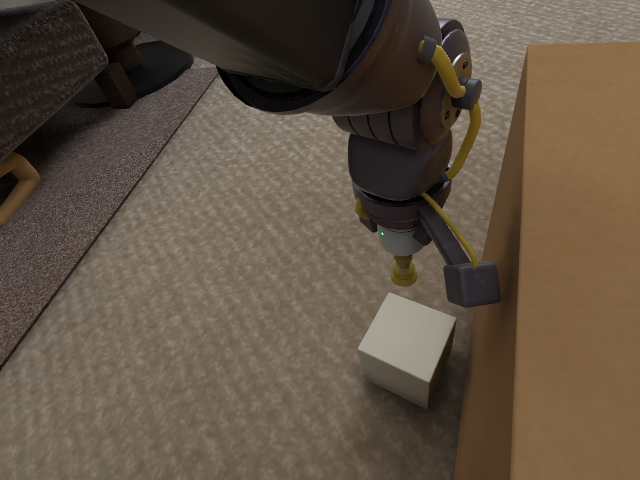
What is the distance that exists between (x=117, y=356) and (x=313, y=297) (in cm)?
32.8

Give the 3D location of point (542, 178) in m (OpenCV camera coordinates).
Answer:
(0.131, -0.036, 0.230)

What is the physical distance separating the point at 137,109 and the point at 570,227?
48.95 inches

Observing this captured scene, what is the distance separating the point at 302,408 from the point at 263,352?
4.13 inches

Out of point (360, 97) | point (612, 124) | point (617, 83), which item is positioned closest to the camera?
point (360, 97)

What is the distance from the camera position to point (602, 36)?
3.278ft

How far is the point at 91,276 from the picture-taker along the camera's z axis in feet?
2.483

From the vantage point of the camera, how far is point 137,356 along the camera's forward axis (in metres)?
0.621

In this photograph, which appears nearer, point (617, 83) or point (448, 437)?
point (617, 83)

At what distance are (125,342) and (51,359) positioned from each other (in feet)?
0.418

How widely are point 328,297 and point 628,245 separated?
46.9 cm

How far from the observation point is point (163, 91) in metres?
1.224

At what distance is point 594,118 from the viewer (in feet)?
0.842

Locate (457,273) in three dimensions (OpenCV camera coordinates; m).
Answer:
(0.078, 0.019, 0.222)

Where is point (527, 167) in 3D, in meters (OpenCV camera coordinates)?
(0.126, -0.044, 0.238)

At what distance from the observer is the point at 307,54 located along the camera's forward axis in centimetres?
11.5

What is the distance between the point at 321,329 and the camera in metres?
0.595

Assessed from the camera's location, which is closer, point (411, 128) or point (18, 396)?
point (411, 128)

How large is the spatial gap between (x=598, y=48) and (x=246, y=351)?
541 millimetres

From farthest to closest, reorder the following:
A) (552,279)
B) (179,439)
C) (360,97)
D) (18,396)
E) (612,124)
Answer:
1. (18,396)
2. (179,439)
3. (612,124)
4. (552,279)
5. (360,97)

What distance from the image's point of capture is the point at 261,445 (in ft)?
1.648

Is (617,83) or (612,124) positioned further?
(617,83)

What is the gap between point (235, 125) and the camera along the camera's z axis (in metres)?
1.030
